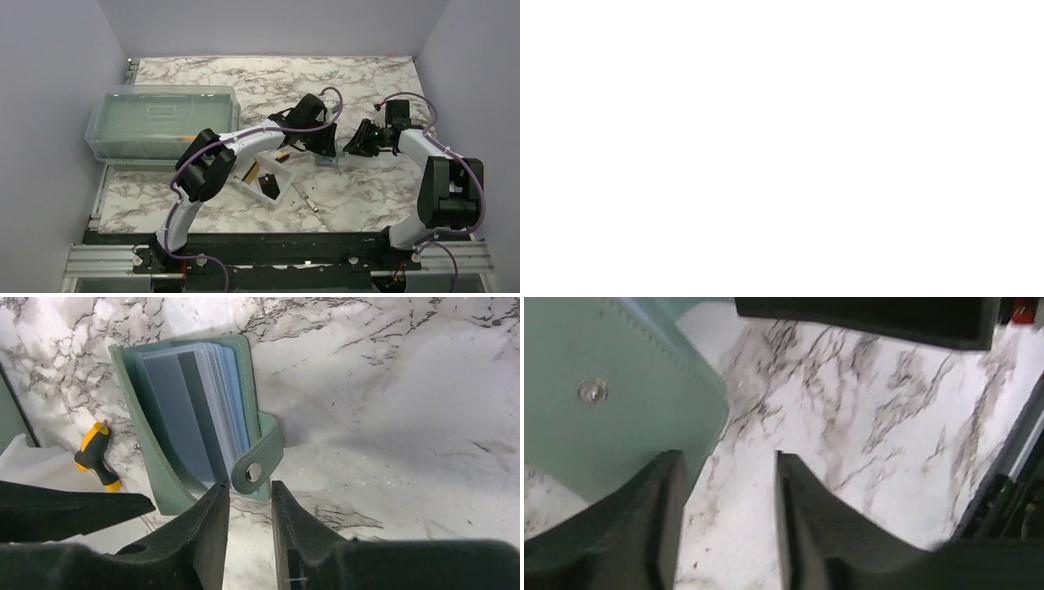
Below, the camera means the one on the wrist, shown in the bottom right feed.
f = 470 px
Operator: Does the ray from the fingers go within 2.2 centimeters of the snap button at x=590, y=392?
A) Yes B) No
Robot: B)
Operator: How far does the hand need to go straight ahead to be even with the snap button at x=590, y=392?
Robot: 0.011 meters
